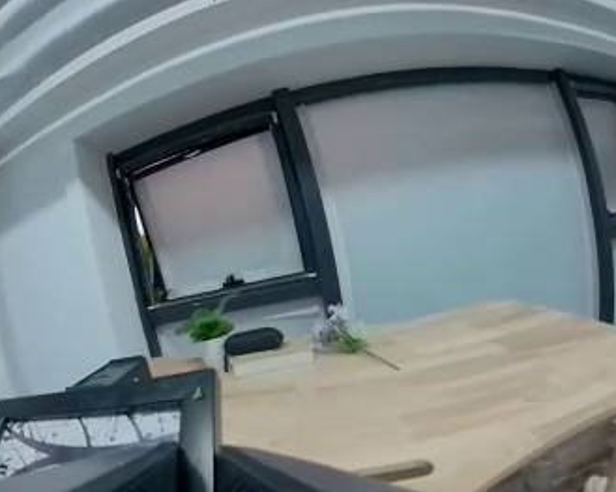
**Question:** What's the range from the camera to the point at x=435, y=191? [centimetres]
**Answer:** 143.3

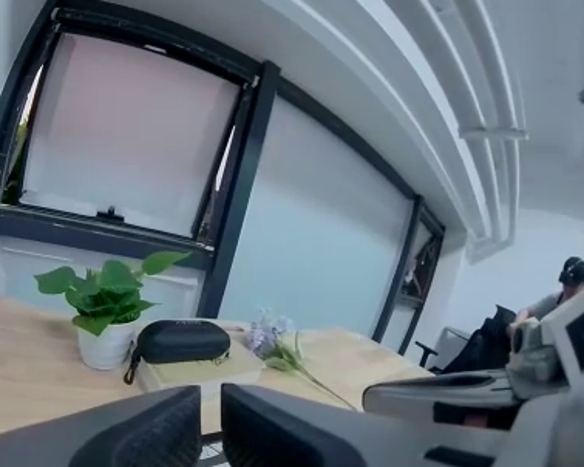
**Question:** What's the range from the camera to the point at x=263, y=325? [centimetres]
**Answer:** 51.0

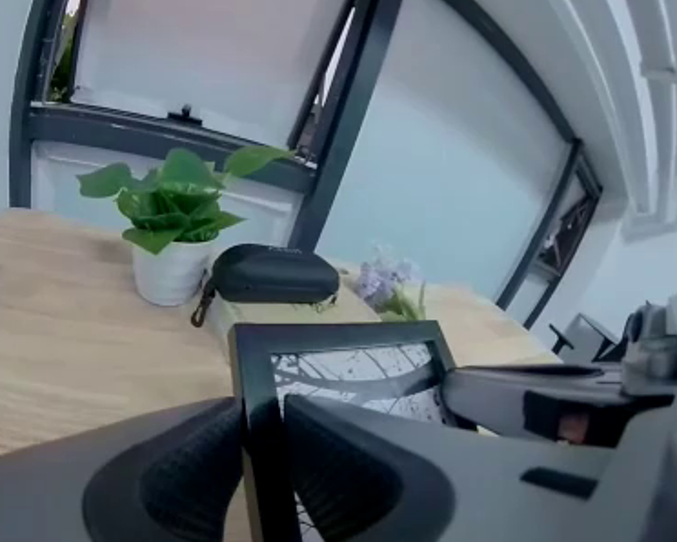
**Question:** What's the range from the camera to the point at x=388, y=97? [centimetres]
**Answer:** 90.3

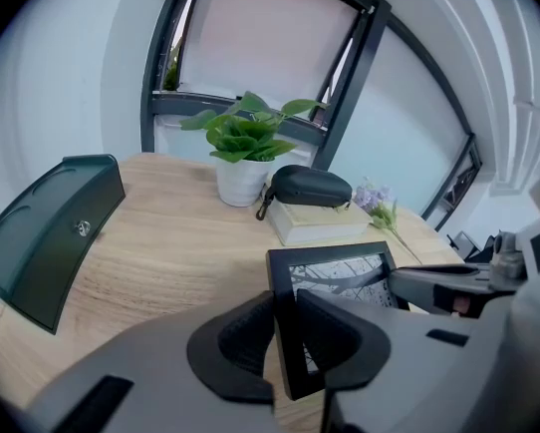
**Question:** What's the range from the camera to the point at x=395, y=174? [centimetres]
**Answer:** 95.5

